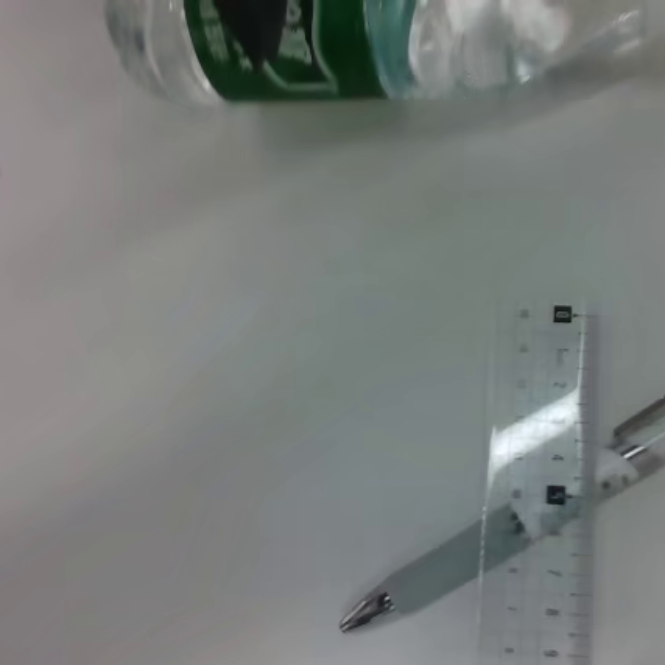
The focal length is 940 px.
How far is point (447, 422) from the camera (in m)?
0.270
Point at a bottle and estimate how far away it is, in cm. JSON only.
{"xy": [341, 47], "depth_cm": 25.7}
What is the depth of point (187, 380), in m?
0.288
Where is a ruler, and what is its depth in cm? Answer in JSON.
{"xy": [534, 615], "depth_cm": 24.5}
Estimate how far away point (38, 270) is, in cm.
31.0
